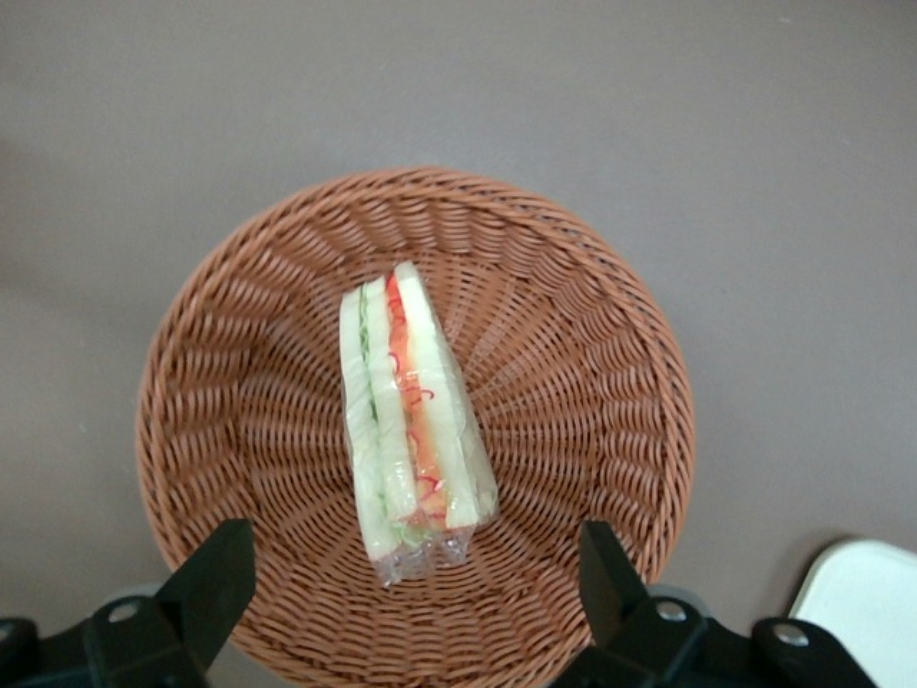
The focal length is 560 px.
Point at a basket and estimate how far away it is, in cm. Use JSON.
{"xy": [565, 347], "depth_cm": 32.8}
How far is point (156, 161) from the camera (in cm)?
32.5
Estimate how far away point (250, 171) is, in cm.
32.7
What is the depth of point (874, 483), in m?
0.353
